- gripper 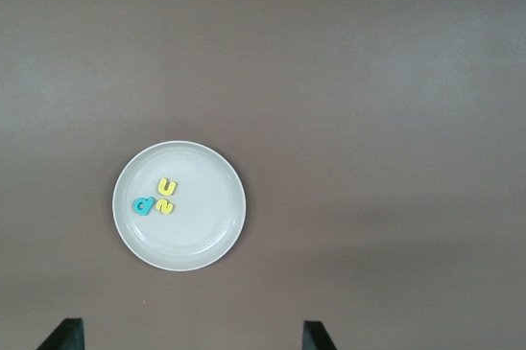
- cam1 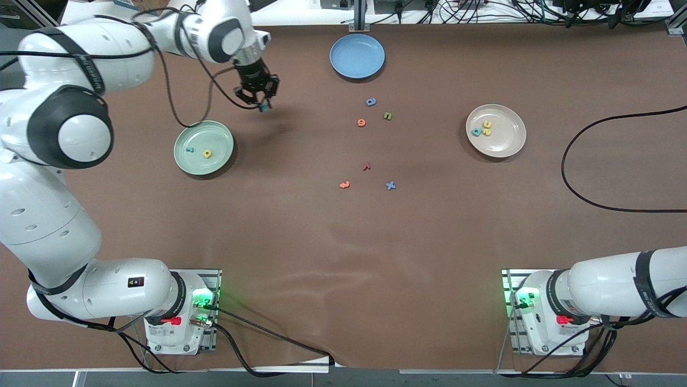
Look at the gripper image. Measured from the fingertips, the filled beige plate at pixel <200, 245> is 41.9 cm away.
